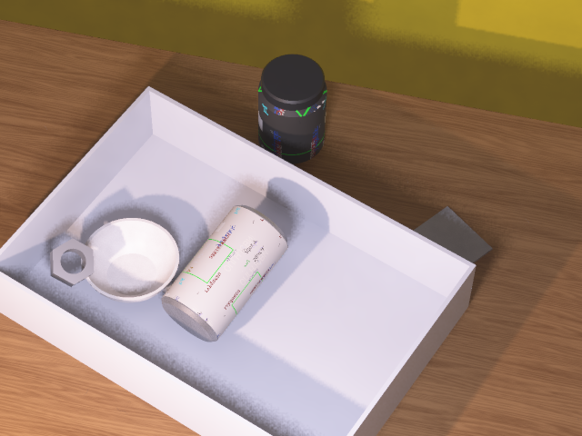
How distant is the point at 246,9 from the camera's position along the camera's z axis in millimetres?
2110

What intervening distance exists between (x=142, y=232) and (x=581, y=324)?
437 mm

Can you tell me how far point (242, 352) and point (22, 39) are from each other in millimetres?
456

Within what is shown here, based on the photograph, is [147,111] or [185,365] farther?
[147,111]

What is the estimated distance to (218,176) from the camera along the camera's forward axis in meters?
1.821

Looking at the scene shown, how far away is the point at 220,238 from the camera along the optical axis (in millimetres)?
1689

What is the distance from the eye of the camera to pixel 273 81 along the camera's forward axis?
176.3 cm

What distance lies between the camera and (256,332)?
1.719m

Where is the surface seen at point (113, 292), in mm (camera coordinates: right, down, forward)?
(-172, 72, 1735)

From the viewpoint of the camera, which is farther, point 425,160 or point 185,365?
point 425,160

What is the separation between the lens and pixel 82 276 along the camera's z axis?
5.552 ft

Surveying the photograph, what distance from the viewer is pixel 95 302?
1.735 meters

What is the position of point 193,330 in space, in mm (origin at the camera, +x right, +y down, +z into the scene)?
(-93, 106, 1696)

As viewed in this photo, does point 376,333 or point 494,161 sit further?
point 494,161

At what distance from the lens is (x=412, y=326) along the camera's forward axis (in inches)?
67.94

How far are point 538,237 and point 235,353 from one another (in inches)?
13.04

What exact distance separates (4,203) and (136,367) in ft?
0.894
